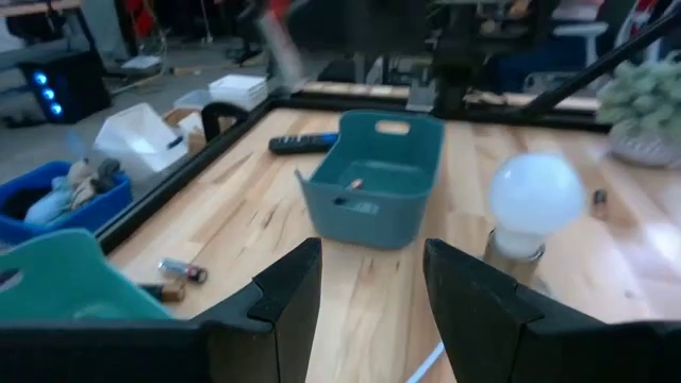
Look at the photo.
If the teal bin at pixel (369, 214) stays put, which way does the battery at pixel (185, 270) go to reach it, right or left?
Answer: right
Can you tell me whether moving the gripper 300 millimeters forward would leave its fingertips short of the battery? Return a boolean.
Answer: false
